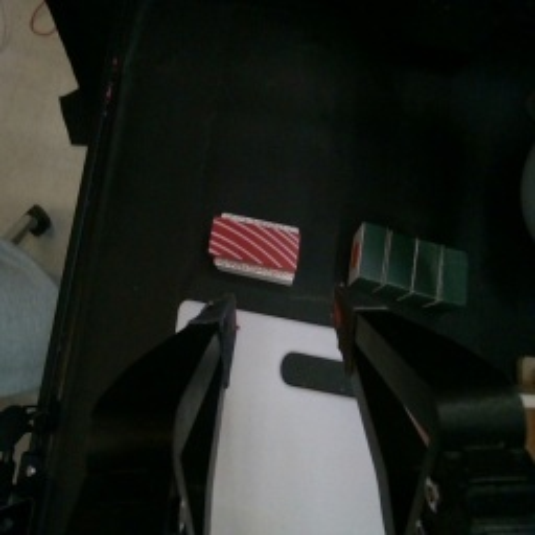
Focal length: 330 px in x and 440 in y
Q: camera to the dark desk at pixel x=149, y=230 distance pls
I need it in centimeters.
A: about 31.4cm
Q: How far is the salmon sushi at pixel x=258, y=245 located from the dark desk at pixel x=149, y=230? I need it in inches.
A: about 4.3in
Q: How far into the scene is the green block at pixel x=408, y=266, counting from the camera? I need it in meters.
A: about 0.271m
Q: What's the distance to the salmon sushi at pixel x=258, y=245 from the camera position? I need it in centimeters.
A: about 28.3cm
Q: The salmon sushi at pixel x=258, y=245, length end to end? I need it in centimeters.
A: about 7.5cm
